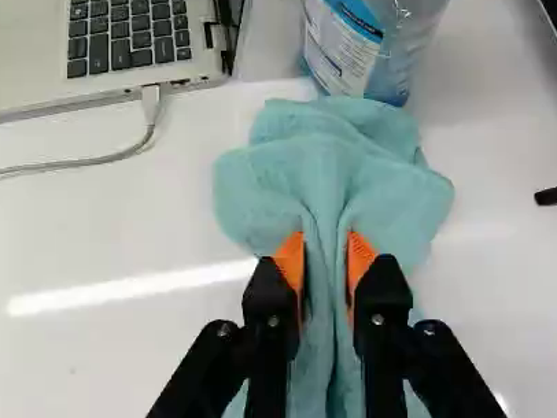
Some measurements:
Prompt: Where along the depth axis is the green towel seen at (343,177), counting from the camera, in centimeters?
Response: About 17.4 centimeters.

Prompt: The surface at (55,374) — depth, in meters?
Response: About 0.238 meters.

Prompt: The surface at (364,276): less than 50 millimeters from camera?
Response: No.

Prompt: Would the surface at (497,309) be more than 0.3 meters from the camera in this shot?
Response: No.

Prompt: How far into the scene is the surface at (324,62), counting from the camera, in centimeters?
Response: About 22.8 centimeters.

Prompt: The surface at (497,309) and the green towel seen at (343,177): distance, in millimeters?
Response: About 154 millimeters.

